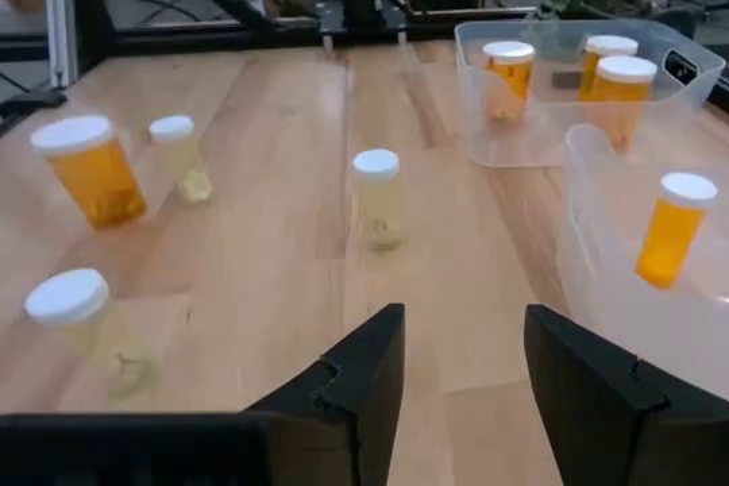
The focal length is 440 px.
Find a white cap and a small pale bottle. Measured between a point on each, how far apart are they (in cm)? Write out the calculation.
White cap: at (70, 296), depth ≈ 17.4 cm
Small pale bottle: at (172, 128), depth ≈ 29.4 cm
Difference across the image ≈ 10.4 cm
Depth difference = 29.4 − 17.4 = 12.0 cm
Total distance = √(difference across the image² + depth difference²) = √(10.4² + 12.0²) = 15.9 cm
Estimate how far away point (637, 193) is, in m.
0.332
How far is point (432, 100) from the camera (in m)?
0.480
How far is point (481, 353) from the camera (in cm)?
22.4
